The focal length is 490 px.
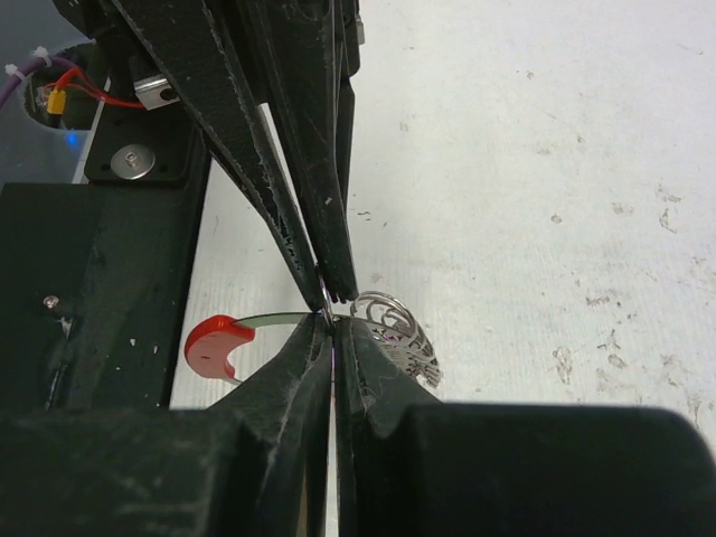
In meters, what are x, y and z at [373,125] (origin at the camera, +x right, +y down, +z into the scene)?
(0.011, -0.107, 0.364)

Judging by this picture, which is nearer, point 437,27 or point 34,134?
point 34,134

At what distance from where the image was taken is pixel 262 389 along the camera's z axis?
0.09 meters

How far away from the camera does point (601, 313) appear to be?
304mm

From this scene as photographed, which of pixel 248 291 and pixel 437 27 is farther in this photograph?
pixel 437 27

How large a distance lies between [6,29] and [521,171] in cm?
43.0

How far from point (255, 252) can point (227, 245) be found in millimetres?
19

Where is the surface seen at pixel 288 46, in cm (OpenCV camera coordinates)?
(-1.6, -5.1, 10.9)

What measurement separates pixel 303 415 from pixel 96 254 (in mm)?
280

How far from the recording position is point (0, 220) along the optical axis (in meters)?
0.31

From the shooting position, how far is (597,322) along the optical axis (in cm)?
30.1

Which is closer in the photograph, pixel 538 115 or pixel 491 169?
pixel 491 169

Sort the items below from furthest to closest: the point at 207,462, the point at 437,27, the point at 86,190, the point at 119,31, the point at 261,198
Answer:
the point at 437,27, the point at 86,190, the point at 119,31, the point at 261,198, the point at 207,462

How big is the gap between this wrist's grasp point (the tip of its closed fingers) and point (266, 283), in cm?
16.1

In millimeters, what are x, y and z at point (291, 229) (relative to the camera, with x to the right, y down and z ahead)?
(-18, -10, 127)

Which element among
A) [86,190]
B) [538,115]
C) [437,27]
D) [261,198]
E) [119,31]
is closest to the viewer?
[261,198]

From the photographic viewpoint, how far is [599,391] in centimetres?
28.2

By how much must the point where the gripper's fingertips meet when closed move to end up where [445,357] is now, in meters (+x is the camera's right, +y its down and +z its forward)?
(0.059, 0.034, 0.137)

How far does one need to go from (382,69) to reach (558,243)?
0.635 feet

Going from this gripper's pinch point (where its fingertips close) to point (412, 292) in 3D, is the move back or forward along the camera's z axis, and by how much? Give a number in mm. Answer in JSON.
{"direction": "forward", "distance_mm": 155}

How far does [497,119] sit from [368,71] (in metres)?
0.11

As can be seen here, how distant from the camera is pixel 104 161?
32.9 cm

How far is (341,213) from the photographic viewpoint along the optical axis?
12.8cm

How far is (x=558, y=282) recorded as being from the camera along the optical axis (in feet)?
1.02

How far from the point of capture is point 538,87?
1.273ft

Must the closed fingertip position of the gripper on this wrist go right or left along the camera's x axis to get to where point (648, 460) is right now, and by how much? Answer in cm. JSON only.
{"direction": "right", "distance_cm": 2.7}

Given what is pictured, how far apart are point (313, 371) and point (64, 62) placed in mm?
395
